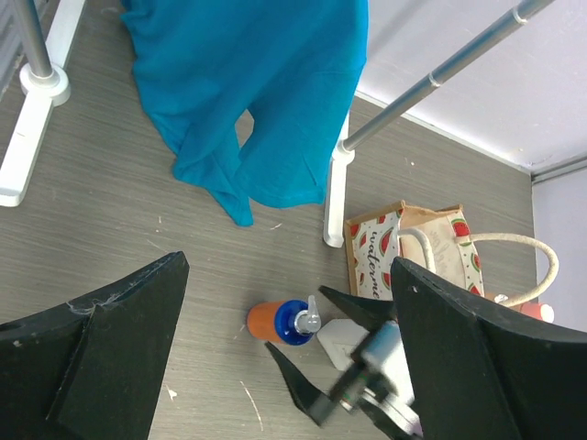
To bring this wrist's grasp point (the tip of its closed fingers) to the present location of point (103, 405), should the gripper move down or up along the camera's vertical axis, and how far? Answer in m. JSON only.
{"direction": "down", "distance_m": 0.027}

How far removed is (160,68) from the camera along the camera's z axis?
456 millimetres

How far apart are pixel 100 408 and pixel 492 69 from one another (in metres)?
0.795

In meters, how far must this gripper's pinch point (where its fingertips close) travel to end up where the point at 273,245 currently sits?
0.452

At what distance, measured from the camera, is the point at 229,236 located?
57.3 cm

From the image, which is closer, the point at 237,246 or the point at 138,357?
the point at 138,357

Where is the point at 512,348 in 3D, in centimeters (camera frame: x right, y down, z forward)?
(4.2, 2.4, 6.8)

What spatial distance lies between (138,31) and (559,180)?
3.315ft

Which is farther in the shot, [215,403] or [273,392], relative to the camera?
[273,392]

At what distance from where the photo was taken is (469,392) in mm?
84

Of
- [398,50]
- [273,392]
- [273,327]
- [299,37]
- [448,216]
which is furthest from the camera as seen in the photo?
[398,50]

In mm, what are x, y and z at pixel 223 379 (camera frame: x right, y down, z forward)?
(-102, 228, 518)

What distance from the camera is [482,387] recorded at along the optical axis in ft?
0.257

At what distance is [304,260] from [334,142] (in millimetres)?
316

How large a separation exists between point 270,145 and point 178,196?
260 mm

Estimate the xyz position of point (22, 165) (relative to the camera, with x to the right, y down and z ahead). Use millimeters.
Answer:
(-354, -73, 463)

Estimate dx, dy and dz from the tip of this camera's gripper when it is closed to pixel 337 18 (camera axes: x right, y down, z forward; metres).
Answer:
(0.032, -0.152, 0.089)

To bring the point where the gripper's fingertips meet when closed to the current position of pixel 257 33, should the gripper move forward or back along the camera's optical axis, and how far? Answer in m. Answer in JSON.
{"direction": "forward", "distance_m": 0.160}

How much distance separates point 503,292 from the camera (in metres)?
0.792

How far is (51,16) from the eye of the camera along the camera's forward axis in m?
0.540

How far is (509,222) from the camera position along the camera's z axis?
860 mm

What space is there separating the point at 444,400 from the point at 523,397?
0.118ft

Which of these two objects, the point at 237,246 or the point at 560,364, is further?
the point at 237,246

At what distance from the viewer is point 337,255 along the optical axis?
0.644m

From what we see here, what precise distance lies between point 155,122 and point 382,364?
1.538 feet

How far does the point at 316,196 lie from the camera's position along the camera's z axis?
1.343 feet

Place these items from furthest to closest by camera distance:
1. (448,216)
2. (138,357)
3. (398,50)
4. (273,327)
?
(398,50) > (448,216) > (273,327) > (138,357)
